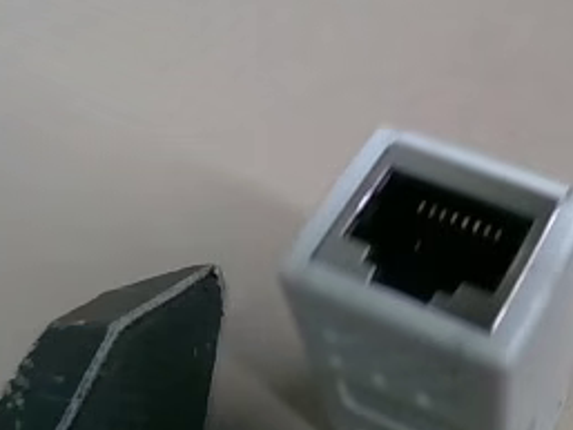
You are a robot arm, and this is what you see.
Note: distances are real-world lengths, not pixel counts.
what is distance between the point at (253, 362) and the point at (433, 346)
38 mm
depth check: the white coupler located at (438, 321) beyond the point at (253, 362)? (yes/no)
no
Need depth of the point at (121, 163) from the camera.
125 mm
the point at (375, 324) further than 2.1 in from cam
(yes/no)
yes
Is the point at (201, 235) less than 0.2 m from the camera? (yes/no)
yes
